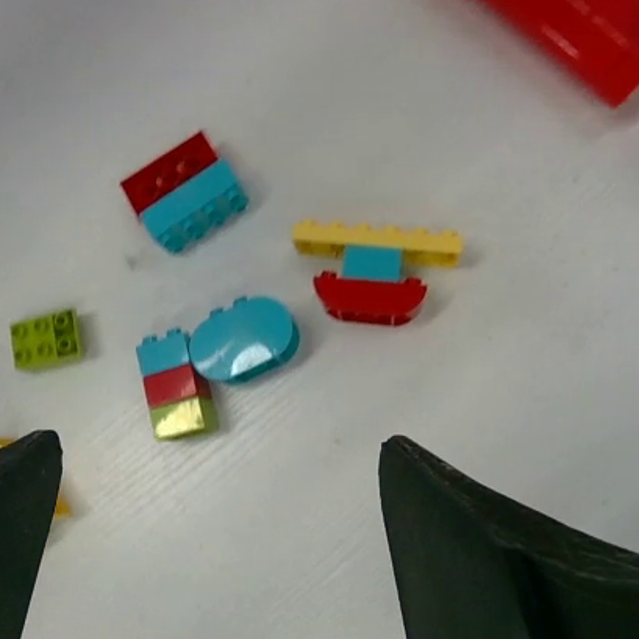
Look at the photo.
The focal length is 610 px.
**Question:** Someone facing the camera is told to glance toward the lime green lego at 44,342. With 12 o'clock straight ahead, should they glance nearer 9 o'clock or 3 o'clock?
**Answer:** 3 o'clock

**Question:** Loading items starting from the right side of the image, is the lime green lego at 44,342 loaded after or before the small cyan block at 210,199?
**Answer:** after

